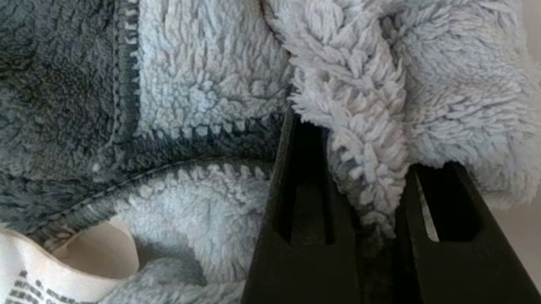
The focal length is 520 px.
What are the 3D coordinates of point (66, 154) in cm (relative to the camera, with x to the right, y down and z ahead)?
(-4.5, 0.0, 12.2)

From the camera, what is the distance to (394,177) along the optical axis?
92mm

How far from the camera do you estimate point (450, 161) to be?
0.319ft

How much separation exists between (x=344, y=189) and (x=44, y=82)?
7.3 cm

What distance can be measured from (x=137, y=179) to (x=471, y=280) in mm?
74

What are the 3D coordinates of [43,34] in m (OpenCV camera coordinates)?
(-0.051, -0.027, 0.119)

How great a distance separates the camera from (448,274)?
0.076 metres

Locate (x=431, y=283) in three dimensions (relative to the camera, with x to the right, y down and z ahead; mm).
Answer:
(23, 19, 75)

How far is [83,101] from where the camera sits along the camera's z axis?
12.1 centimetres

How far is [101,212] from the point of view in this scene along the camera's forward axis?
121 millimetres

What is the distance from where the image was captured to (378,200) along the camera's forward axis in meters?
0.092

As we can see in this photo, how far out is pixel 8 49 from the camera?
12.1cm

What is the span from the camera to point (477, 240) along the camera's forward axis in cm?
8.1

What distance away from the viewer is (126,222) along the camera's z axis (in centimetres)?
11.9
